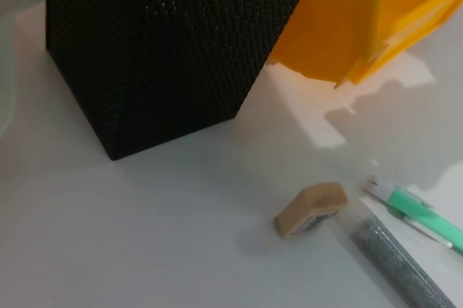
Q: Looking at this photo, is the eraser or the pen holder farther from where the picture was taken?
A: The eraser.
